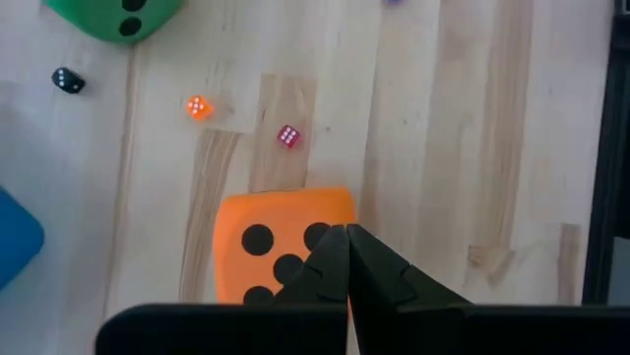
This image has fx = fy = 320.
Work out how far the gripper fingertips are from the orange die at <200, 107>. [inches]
7 in.
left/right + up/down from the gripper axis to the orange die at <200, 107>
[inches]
Left 4 in, then up 1 in.
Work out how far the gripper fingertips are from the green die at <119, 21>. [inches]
9 in.
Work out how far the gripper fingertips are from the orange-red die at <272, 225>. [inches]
3 in.
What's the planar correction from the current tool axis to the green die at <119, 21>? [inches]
Left 6 in, then up 3 in.
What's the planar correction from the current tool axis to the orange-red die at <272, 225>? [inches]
Left 1 in, then down 1 in.
